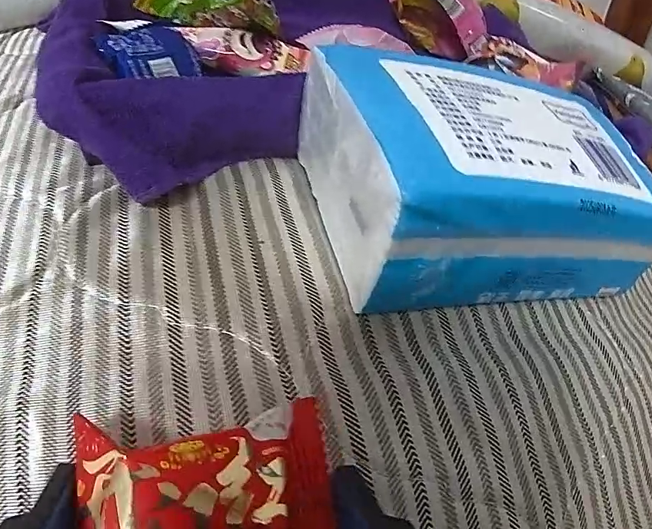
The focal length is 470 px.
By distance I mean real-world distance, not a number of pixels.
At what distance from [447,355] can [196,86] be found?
13.5 centimetres

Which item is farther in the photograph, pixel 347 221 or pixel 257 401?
pixel 347 221

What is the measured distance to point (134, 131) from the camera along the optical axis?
161 millimetres

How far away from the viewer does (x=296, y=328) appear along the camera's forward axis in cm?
15.2

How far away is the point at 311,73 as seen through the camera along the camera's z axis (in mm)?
174

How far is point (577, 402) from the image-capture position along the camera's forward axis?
0.161 meters

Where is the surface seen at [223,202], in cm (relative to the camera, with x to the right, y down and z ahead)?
(-4.0, -2.5, 18.4)

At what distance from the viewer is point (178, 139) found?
0.171m

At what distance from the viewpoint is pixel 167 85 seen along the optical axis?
167 mm

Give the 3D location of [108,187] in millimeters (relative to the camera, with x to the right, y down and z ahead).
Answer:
(-87, -34, 179)

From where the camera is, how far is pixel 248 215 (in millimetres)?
182

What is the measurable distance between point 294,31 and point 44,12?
187mm

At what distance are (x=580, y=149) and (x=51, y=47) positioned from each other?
0.780 feet

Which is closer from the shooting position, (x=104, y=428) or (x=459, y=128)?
(x=104, y=428)

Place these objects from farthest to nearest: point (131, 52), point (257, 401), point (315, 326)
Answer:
point (131, 52), point (315, 326), point (257, 401)

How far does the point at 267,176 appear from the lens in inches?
7.86
